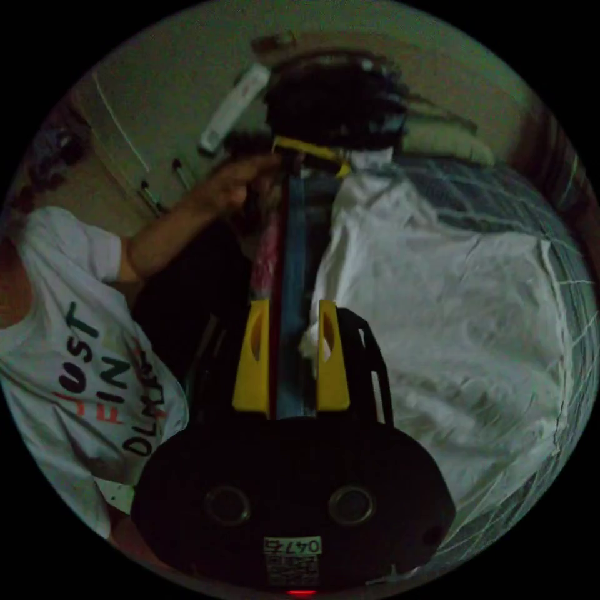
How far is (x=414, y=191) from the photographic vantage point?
45.4 cm
